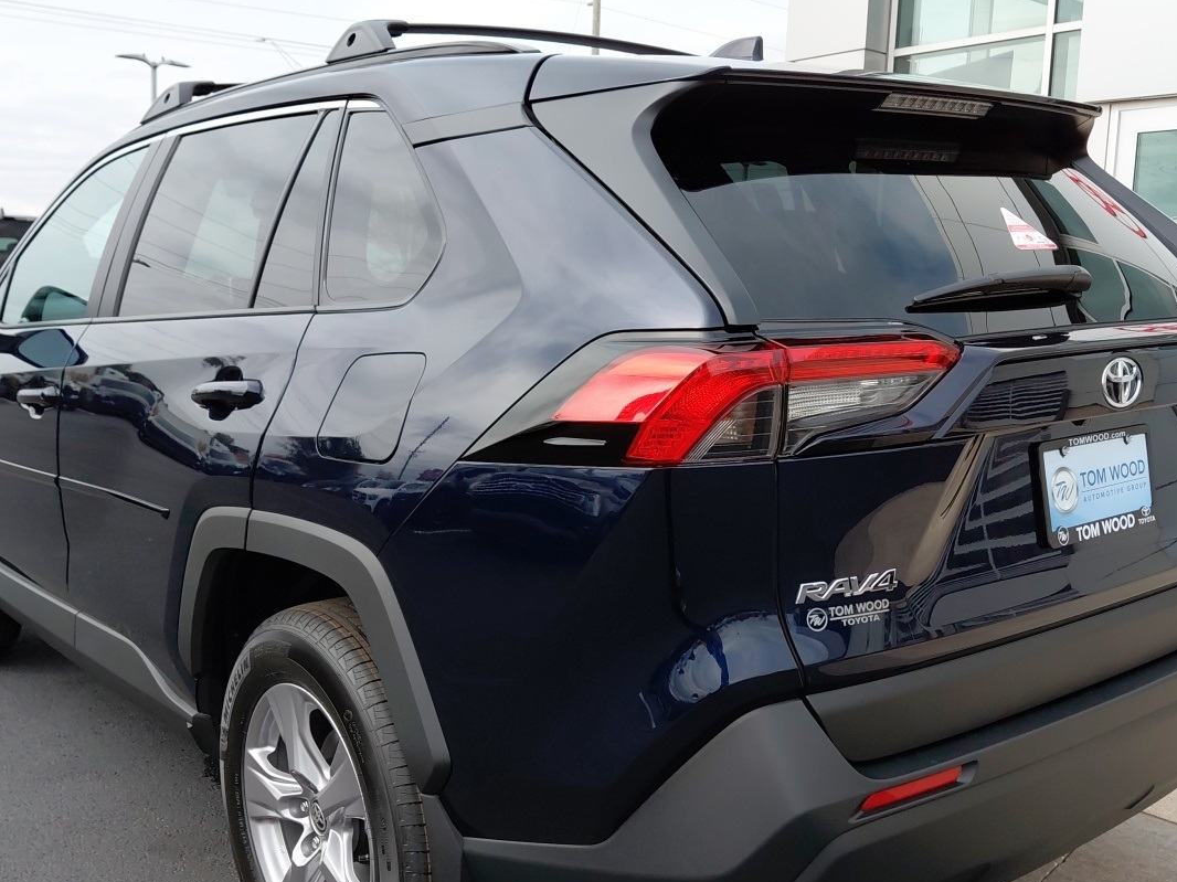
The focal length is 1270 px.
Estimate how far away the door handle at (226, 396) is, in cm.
223.6
